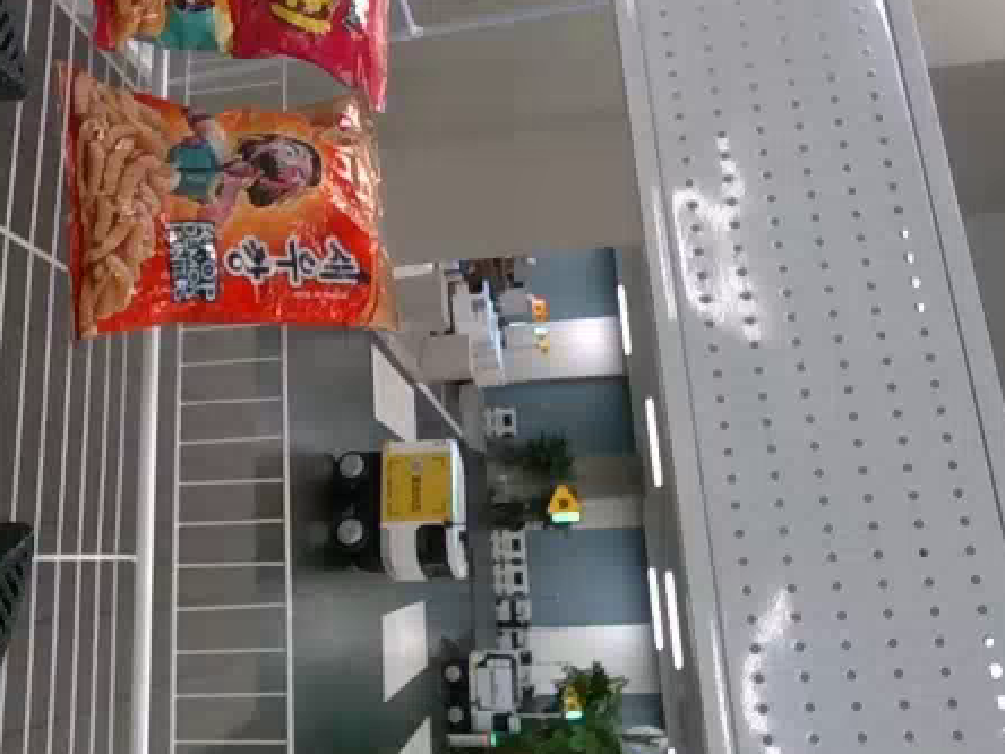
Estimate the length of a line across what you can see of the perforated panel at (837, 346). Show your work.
Actual span ≈ 19.7 cm
Edge pixels: (658, 373), (985, 325)
Span in pixels = √((985 - 658)² + (373 - 325)²) = 331 px
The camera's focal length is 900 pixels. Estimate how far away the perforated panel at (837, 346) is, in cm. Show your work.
Depth = focal length × actual span / span in pixels = 900 × 19.7 / 331 = 53.6 cm
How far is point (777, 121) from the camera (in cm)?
58.8
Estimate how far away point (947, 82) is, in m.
1.612
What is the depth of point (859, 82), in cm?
58.6
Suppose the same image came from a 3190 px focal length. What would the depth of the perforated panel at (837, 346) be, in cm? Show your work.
Depth = focal length × actual span / span in pixels = 3190 × 19.7 / 331 = 189.9 cm
